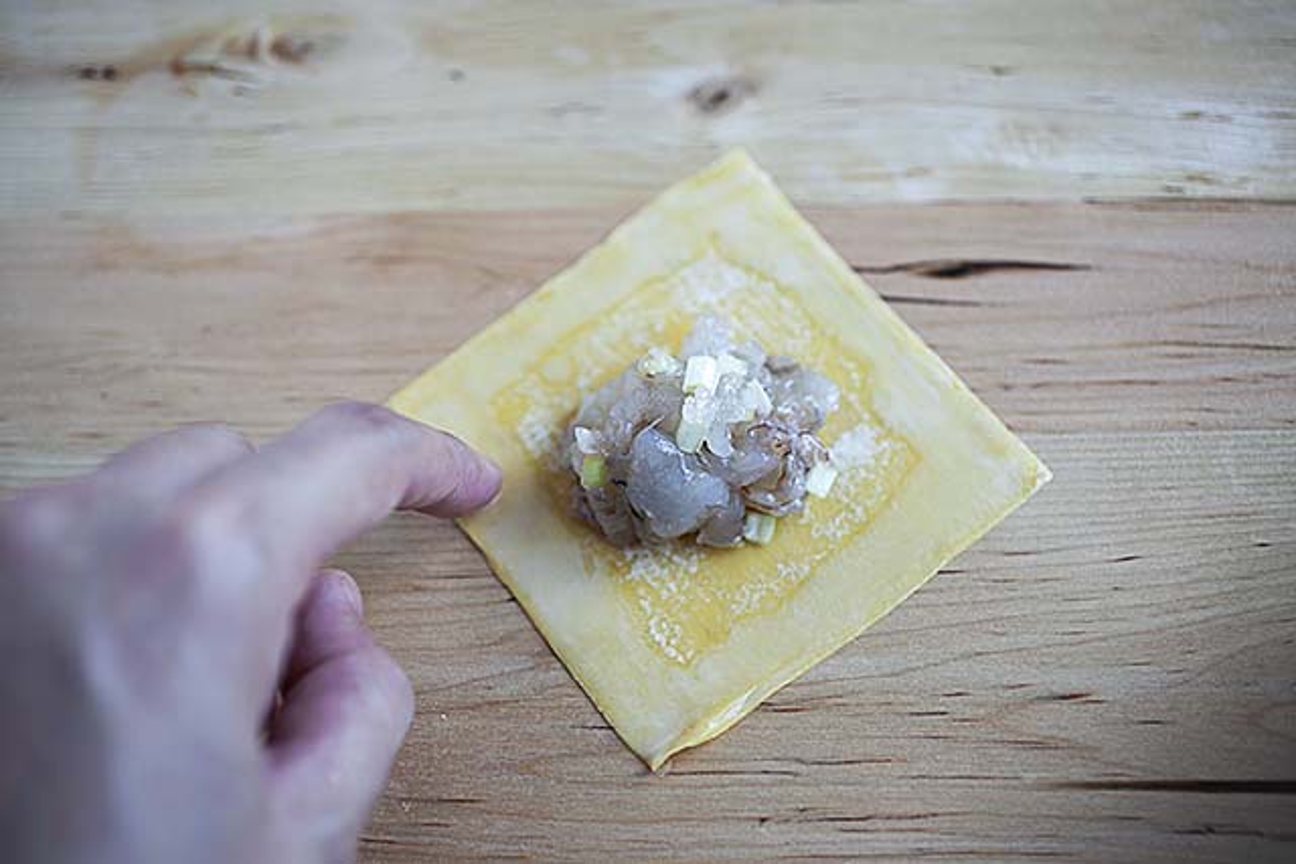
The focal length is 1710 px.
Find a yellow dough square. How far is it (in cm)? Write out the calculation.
Location: (693, 595)
Edges: (395, 407), (1045, 480)
Apparent size = sqrt((1045 - 395)**2 + (480 - 407)**2) = 654 px
Actual size ~ 12.2 cm
Depth = focal length * actual size / apparent size = 1710 * 12.2 / 654 = 31.9 cm
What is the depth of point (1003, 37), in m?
0.36
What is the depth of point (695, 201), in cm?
34.2
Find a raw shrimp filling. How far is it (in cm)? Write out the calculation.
Location: (701, 444)
Edges: (576, 476), (835, 407)
Apparent size = sqrt((835 - 576)**2 + (476 - 407)**2) = 268 px
Actual size ~ 4.7 cm
Depth = focal length * actual size / apparent size = 1710 * 4.7 / 268 = 30.0 cm
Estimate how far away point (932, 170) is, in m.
0.35
